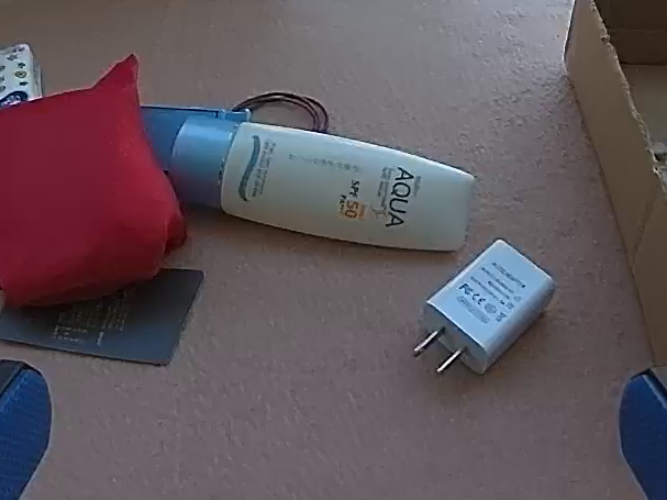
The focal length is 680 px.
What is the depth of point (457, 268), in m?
0.308
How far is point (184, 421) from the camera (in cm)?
26.4
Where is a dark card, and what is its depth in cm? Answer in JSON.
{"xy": [136, 324], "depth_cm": 29.6}
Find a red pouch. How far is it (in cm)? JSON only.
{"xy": [81, 215], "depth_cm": 29.2}
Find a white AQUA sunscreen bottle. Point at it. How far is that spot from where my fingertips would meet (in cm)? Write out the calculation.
Where the fingertips would meet: pixel (337, 360), depth ≈ 12.9 cm
White AQUA sunscreen bottle: pixel (301, 180), depth ≈ 31.2 cm
Ahead = object depth - fingertip depth = 31.2 - 12.9 = 18.3 cm
Right of the fingertips ≈ -1.5 cm
Down from the fingertips ≈ -3.3 cm
Total distance = sqrt(ahead^2 + right^2 + down^2) = sqrt(18.3^2 + (-1.5)^2 + (-3.3)^2) = 18.7 cm
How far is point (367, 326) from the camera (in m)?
0.290
